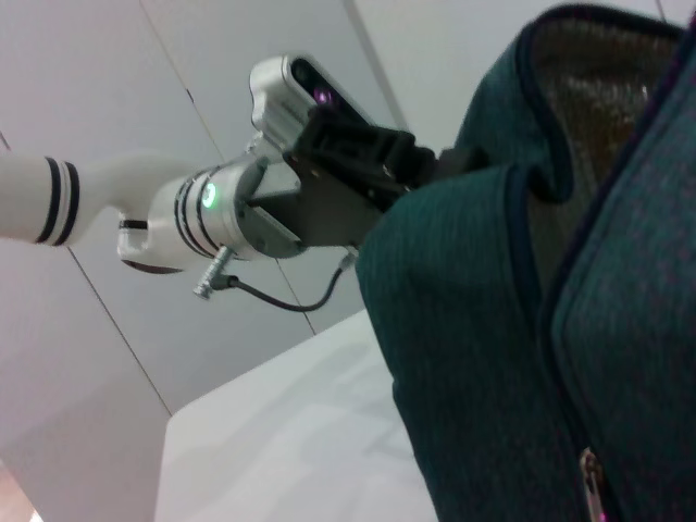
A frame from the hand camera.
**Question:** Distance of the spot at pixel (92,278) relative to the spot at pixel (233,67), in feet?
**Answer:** 1.6

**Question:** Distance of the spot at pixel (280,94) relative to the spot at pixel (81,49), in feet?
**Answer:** 3.5

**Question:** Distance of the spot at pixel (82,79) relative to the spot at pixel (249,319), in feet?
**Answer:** 1.9

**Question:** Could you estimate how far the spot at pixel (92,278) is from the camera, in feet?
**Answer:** 4.3

